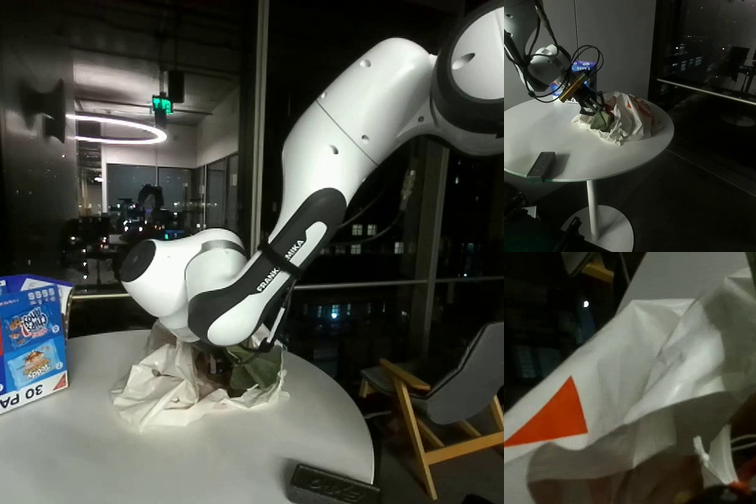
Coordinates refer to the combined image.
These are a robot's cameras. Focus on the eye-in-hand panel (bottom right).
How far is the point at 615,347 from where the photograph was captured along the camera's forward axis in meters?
0.257

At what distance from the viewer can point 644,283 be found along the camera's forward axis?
416 millimetres

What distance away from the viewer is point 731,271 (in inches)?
12.84

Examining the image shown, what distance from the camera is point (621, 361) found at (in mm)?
255

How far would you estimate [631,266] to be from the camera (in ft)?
7.195

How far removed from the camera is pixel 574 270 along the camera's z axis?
6.213 ft

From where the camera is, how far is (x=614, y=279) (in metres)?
2.098

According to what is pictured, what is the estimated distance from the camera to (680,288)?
0.373 m
